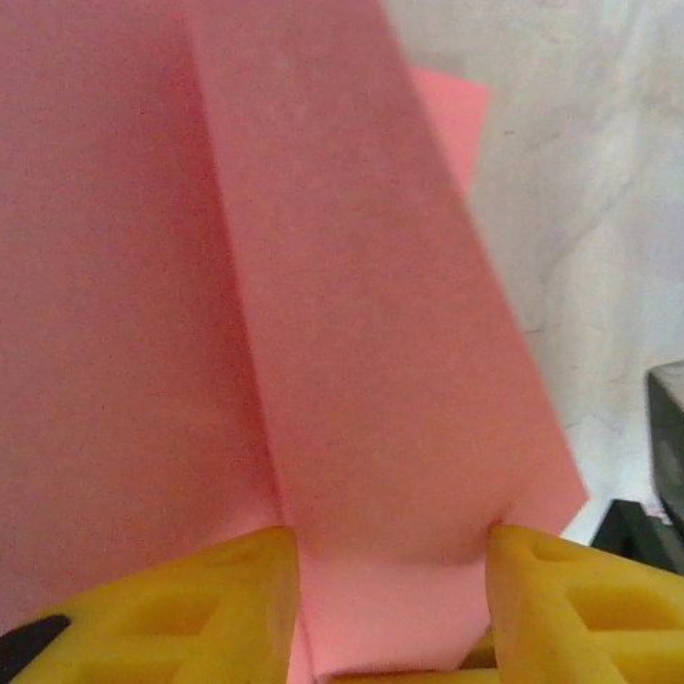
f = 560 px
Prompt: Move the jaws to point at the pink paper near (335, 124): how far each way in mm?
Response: 9 millimetres left; 65 millimetres up

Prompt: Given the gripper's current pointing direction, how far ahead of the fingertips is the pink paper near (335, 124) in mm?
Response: 25 millimetres

